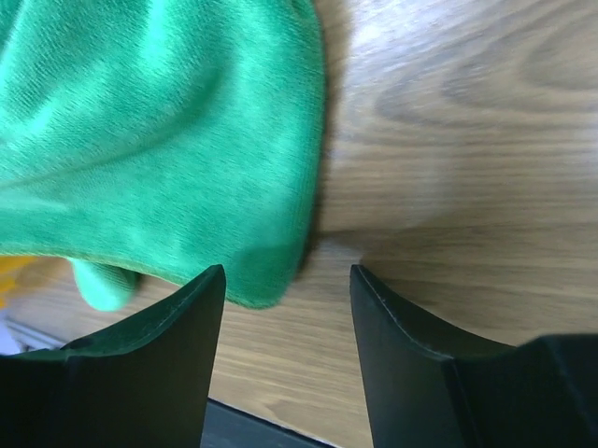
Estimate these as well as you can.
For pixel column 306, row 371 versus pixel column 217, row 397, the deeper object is pixel column 217, row 397.
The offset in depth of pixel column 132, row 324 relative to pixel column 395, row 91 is -2.4 centimetres.
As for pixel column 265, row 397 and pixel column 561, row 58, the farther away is pixel column 265, row 397.
